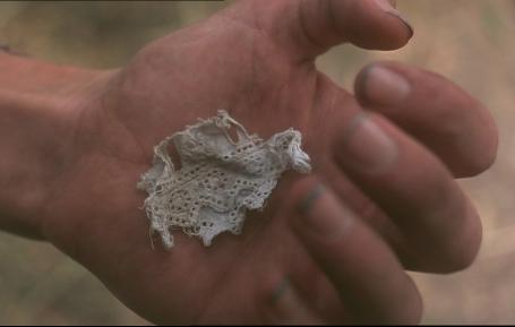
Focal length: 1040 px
Judging by the image, how wide do you think the white lace fragment is, in cm?
To fit around the white lace fragment, the fingers should spread 3.4 cm.
length the white lace fragment please
I need it in cm.
The true length of the white lace fragment, not its pixel size, is 5.0 cm.
